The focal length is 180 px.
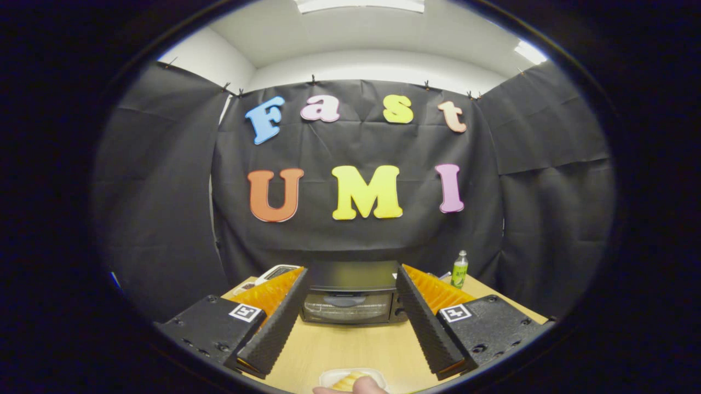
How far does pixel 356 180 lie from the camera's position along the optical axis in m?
0.897

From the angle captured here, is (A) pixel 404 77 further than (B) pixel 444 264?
Yes

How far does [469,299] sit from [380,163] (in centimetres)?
89.7

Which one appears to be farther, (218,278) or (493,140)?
(493,140)

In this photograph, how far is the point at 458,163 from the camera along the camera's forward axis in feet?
2.985

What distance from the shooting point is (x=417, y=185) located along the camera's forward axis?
0.907 meters

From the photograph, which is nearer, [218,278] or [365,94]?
[218,278]

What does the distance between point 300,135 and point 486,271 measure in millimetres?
1478

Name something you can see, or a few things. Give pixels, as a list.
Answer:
- wooden table [350, 345]
- clear plastic tray [328, 377]

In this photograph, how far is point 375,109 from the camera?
921 mm

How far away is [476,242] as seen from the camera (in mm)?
872

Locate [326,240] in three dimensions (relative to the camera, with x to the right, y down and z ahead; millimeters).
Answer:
(-139, 198, 838)

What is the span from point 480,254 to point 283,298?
1.149 meters

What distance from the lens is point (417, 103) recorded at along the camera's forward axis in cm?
94.9

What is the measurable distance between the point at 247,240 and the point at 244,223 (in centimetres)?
10.6

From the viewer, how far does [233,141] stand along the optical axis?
2.752 ft

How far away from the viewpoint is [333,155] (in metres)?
0.900

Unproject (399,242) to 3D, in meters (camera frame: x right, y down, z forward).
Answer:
(0.219, 0.216, 0.847)
